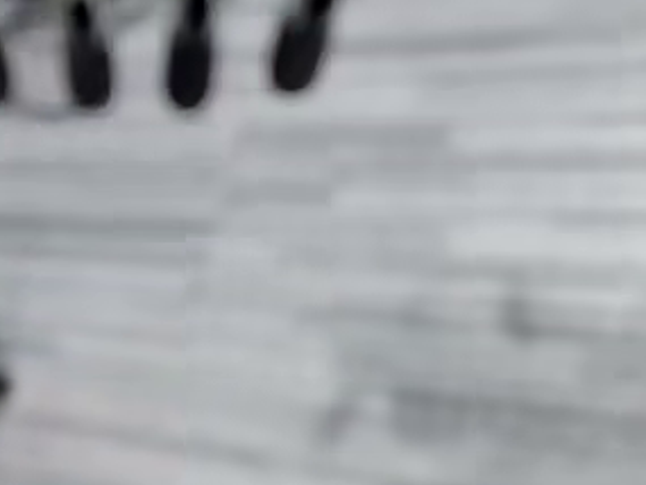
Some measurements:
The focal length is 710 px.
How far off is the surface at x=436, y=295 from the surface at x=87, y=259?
That's roughly 38.1 cm.
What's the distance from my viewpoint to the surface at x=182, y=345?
Estimated at 73.4 cm.
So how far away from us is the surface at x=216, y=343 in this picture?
The surface at x=216, y=343 sits about 73.1 cm away.
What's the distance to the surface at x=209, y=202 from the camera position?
About 80.6 cm from the camera.
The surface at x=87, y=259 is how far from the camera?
The depth is 79.6 cm.
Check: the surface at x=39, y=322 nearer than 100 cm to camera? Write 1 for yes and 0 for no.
1
